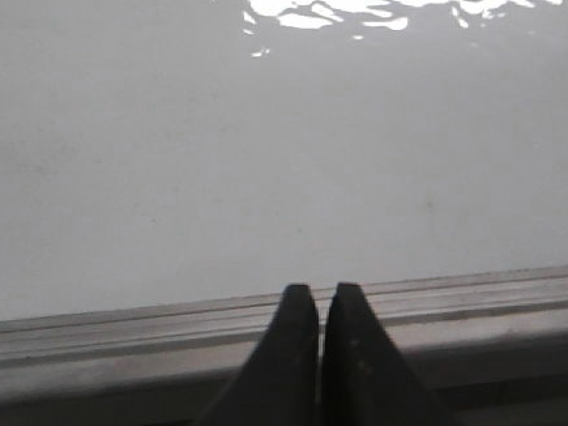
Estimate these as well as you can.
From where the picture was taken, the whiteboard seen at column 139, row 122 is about 166 mm away.
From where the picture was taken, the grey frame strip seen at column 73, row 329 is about 159 mm away.
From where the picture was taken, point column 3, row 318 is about 159 mm away.
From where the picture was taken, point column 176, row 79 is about 168 mm away.
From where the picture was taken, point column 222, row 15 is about 170 mm away.
